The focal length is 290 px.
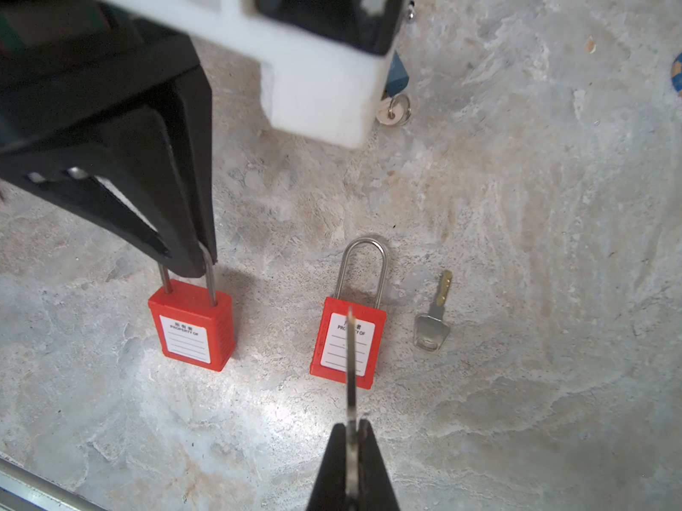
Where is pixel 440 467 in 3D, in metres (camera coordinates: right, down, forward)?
(0.065, 0.129, 0.178)

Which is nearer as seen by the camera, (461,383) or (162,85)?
(162,85)

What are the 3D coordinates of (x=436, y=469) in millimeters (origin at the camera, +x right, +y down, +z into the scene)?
(62, 131, 178)

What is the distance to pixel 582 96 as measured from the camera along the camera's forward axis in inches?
8.29

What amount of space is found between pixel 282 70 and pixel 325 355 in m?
0.141

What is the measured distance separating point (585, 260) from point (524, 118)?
0.335 ft

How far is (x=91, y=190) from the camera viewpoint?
0.386 feet

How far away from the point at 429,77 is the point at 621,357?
22.2cm

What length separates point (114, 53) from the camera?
80mm

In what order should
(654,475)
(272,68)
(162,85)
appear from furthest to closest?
(654,475) > (162,85) > (272,68)

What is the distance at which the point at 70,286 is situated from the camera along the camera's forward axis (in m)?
0.202

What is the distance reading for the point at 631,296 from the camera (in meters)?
0.190

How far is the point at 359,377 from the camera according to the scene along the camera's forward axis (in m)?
0.168

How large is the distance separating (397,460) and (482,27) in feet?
0.955

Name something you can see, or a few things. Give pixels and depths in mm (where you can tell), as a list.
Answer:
- red padlock [191,329]: 163 mm
- table [570,265]: 194 mm
- key [351,371]

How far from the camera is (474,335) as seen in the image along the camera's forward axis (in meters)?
0.189

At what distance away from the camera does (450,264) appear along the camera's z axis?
19.6 cm

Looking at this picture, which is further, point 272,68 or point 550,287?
point 550,287
